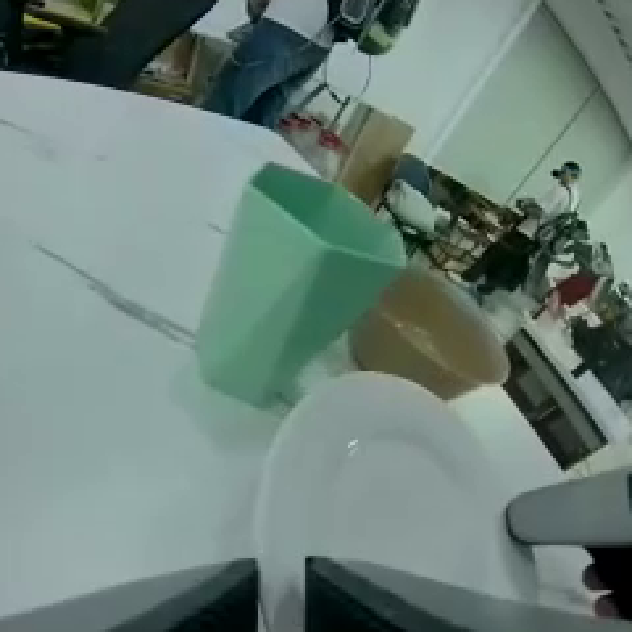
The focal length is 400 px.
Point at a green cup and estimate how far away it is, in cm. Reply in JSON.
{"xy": [293, 283], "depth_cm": 13.2}
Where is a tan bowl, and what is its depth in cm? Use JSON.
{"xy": [441, 335], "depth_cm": 28.2}
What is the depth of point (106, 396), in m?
0.159
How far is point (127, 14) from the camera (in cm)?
111.3
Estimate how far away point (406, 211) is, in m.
2.942
